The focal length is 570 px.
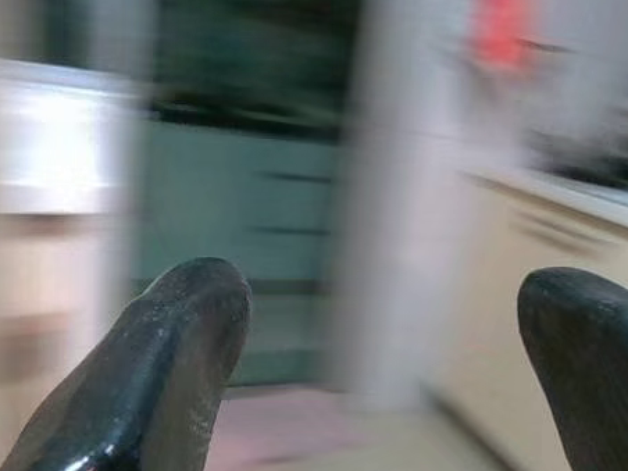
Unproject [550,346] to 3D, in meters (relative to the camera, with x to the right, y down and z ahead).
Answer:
(0.037, 0.018, 0.088)

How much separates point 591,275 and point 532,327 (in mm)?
13

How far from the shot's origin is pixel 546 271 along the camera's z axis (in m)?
0.097

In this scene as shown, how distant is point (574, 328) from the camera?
0.080m

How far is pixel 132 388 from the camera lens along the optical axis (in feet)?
0.202

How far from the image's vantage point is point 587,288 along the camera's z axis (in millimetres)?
83

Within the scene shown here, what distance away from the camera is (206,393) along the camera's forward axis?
7.9 cm

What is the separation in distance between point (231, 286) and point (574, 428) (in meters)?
0.055

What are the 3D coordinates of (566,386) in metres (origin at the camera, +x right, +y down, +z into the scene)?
(0.038, 0.023, 0.083)

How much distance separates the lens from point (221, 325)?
0.276ft

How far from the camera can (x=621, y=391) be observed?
0.224 ft

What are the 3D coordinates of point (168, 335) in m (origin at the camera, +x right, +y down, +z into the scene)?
(-0.018, 0.012, 0.070)

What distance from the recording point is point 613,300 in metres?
0.075

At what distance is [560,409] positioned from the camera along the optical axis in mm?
85
